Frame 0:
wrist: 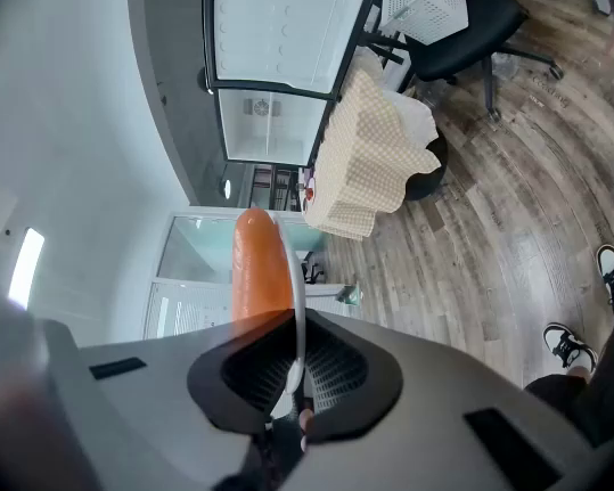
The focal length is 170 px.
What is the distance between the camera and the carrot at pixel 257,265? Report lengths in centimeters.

11.4 cm

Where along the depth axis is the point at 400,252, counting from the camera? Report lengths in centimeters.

113.1 cm

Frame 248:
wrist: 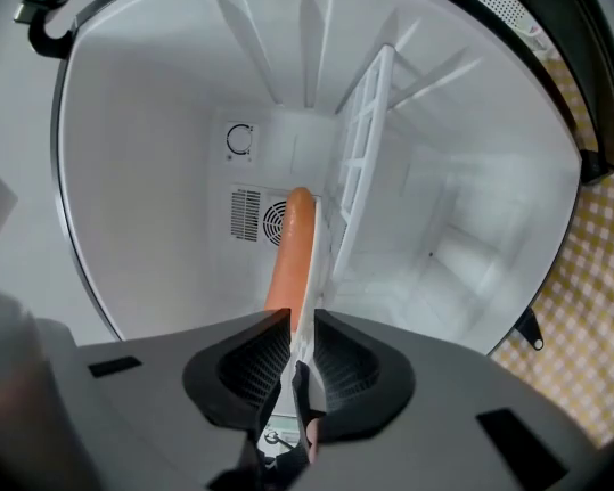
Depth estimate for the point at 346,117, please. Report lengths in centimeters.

13.5 cm

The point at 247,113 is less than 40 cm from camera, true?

Yep

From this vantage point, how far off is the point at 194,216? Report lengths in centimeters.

20.3 cm

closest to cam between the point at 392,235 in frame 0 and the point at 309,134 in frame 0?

The point at 309,134 in frame 0

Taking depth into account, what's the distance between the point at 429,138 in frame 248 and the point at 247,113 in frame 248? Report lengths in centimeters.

24.0 cm

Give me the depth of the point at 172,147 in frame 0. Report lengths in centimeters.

132.2 cm

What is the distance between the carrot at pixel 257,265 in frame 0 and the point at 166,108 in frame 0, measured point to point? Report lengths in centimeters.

347.0 cm

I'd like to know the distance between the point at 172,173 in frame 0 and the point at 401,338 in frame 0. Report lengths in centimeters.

224.3 cm

